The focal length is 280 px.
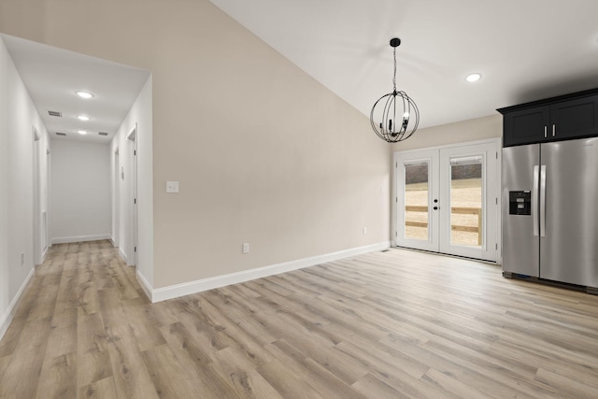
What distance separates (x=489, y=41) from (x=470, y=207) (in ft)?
9.34

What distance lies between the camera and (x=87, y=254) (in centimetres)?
546

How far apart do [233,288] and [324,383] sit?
2.06 metres

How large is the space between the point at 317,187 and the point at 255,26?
2526mm

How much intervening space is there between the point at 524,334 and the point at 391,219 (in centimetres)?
399

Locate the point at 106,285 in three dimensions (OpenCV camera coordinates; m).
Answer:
(-2.50, 1.12, 3.63)

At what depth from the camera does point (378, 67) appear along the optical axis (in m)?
4.17

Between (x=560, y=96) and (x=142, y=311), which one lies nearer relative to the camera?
(x=142, y=311)

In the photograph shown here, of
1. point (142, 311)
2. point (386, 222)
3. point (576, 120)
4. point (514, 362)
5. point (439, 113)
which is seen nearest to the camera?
point (514, 362)

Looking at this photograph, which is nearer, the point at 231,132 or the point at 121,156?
the point at 231,132

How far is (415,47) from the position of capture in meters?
3.63

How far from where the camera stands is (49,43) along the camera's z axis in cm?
255

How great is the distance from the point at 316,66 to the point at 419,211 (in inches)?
140

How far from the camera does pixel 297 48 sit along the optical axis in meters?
4.07

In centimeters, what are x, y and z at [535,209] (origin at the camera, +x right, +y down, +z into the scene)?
(321, 14, 377)

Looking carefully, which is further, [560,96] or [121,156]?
[121,156]

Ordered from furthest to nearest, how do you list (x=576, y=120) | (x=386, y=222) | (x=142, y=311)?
(x=386, y=222) > (x=576, y=120) > (x=142, y=311)

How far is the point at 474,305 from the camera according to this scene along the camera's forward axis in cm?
301

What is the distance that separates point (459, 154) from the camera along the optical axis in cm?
521

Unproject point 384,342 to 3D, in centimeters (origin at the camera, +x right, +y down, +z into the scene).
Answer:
(69, 115, 224)

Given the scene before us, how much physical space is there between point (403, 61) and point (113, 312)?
4710 mm

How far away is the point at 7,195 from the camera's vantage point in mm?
2629

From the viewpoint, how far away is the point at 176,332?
241 centimetres
